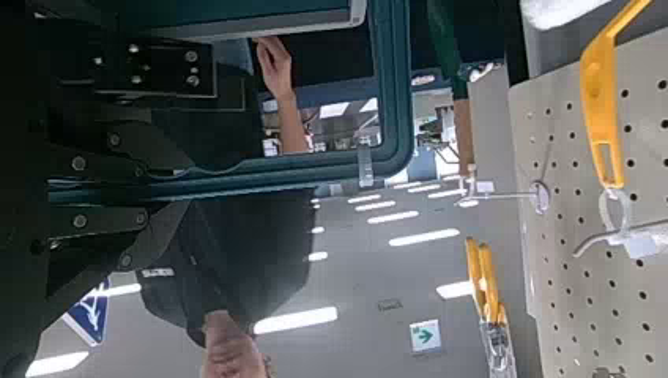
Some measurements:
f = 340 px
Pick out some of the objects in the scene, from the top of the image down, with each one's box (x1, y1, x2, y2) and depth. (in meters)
1. yellow handled tool: [580, 0, 652, 189], 0.209 m
2. beige pegboard panel: [509, 30, 668, 378], 0.336 m

